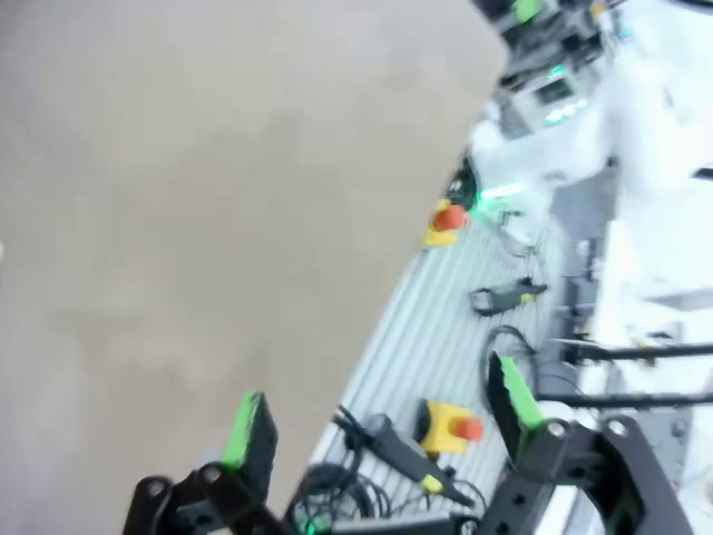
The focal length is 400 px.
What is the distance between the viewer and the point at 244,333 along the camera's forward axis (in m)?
0.350

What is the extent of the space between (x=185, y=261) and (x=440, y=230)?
1.304 feet

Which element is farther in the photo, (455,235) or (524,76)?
(524,76)

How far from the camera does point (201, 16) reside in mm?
350

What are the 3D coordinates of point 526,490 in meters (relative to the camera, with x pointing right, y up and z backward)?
(0.038, -0.048, -0.076)

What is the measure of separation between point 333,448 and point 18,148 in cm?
52.3

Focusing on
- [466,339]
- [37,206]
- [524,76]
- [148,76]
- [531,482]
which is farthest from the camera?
[524,76]

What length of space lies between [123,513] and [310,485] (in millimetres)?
277

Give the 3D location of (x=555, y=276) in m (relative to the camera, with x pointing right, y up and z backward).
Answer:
(0.487, -0.005, -0.911)

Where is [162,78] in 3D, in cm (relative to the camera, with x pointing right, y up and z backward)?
(-18.7, 18.8, -32.5)

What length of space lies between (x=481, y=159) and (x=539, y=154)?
0.417 ft

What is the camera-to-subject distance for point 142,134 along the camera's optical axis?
0.313 m

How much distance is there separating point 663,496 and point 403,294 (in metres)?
0.569

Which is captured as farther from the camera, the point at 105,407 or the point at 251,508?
the point at 105,407

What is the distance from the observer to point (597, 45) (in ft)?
5.979

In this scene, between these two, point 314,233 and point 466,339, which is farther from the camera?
point 466,339

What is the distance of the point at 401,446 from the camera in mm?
550

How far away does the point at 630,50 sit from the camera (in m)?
1.882

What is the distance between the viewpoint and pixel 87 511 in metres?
0.242

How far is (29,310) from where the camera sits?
0.245 meters

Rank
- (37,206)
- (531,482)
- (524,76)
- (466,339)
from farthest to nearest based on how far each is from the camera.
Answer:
(524,76)
(466,339)
(37,206)
(531,482)

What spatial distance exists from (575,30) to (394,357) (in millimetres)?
2196

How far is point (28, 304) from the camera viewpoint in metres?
0.245
